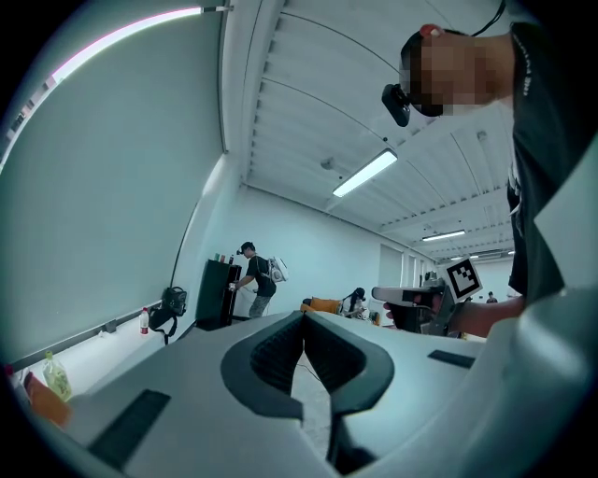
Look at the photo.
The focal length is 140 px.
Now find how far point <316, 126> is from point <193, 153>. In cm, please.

Approximately 145 centimeters

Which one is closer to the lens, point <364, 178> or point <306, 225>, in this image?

Point <364, 178>

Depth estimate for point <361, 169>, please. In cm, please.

Approximately 163 centimeters

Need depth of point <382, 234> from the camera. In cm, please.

Approximately 379 centimeters

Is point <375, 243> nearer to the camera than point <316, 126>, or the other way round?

Point <316, 126>

